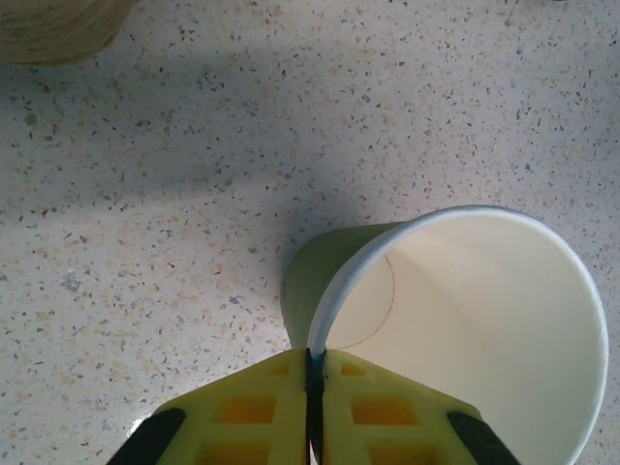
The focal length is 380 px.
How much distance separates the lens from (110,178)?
168 mm

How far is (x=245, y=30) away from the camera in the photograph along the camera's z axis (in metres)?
0.178

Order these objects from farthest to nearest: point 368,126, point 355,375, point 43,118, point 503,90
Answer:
point 503,90 → point 368,126 → point 43,118 → point 355,375

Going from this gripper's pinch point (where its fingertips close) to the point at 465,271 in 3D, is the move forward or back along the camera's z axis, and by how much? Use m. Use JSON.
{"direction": "forward", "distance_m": 0.051}

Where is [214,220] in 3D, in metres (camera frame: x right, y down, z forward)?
(-0.046, -0.006, 0.181)

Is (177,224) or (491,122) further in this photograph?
(491,122)

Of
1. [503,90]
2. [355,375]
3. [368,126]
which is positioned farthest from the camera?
[503,90]

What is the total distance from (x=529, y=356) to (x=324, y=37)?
16.7 cm

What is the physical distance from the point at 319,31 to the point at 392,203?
9.6 centimetres

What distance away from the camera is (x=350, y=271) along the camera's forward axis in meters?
0.088

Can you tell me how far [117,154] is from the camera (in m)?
0.168

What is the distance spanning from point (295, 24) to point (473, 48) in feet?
0.337

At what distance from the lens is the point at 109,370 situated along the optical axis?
0.174m

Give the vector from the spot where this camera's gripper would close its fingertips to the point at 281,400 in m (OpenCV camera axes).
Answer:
(-0.006, -0.004, -0.026)

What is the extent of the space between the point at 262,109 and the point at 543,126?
0.172 metres

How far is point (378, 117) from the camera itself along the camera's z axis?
0.199 m

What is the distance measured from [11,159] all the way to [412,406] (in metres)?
0.181

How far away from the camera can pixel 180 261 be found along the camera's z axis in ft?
0.586

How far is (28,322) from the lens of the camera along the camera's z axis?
0.537ft

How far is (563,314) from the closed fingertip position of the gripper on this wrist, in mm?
79

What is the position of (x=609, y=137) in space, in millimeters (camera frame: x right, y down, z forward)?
(195, -62, 243)

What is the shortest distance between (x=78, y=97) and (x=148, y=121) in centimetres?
3.0

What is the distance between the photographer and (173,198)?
176mm

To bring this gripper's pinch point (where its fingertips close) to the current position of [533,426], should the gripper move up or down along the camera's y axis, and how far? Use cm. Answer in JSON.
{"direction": "down", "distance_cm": 2.7}

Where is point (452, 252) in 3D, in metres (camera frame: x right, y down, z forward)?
(0.054, 0.008, 0.142)

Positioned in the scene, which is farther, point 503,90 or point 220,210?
point 503,90
